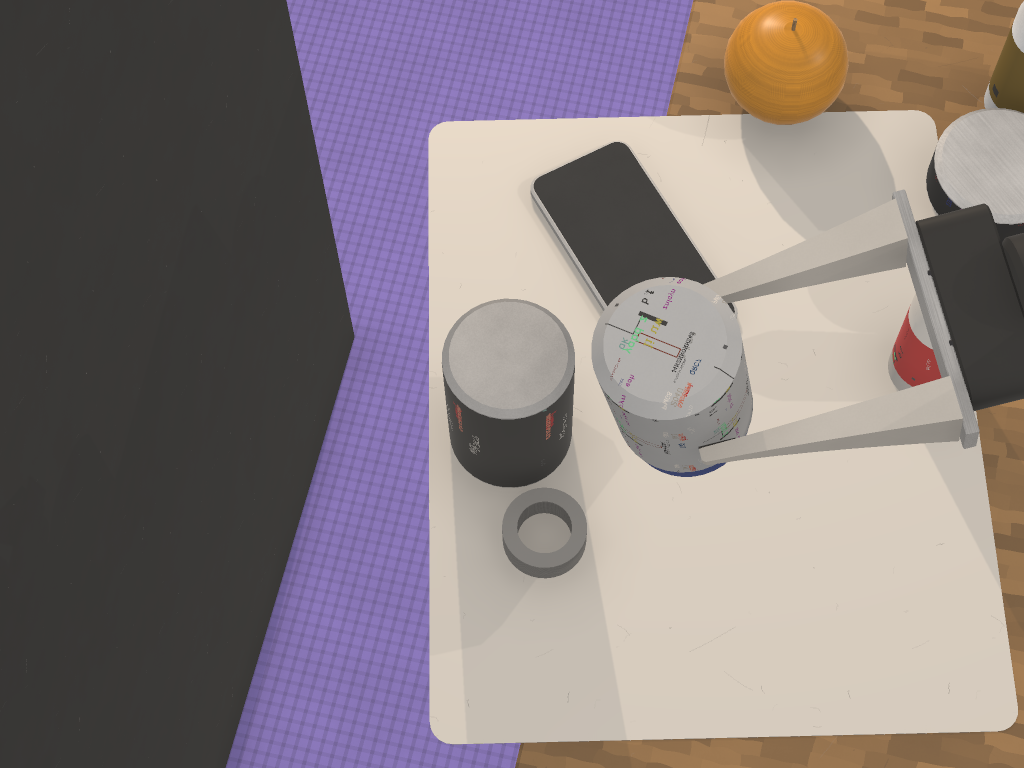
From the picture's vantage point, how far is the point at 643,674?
1037 mm

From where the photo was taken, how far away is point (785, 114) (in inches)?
45.34

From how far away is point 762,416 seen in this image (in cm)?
110.4

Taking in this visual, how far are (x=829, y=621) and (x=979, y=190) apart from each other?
11.43 inches

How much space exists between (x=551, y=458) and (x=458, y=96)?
3.836ft

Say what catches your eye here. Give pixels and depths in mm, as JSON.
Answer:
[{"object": "jar", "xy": [673, 372], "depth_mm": 764}, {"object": "phone", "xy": [616, 223], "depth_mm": 1152}]

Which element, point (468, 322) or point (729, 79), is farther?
point (729, 79)

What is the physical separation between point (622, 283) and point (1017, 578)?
0.973 ft

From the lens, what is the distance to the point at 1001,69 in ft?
3.788

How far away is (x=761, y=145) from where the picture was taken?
118.5 cm

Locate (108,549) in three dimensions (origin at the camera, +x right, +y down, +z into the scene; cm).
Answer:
(-29.0, 11.9, 130.4)

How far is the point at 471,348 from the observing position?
1.003m

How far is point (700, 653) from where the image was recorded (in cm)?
104.2

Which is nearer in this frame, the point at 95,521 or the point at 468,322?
the point at 468,322

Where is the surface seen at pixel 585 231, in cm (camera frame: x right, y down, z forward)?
(4.7, -9.7, 115.0)

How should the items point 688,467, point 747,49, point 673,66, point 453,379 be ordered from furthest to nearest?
point 673,66, point 747,49, point 453,379, point 688,467

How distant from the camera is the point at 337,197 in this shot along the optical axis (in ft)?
6.913

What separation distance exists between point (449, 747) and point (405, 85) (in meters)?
0.802
